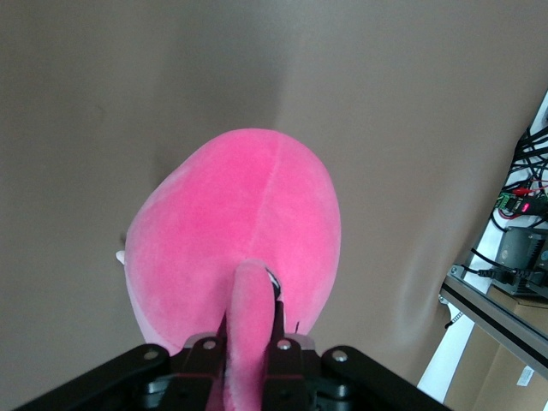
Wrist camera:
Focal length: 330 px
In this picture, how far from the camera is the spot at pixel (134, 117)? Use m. I'd say 0.484 m.
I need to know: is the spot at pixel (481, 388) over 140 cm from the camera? no
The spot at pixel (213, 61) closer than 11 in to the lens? no
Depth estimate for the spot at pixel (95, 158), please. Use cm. I'd estimate 49.1 cm.
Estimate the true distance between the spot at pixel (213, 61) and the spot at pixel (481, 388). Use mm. Roughly 815 mm.
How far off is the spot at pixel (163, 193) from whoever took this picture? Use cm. Maybe 21.7 cm.
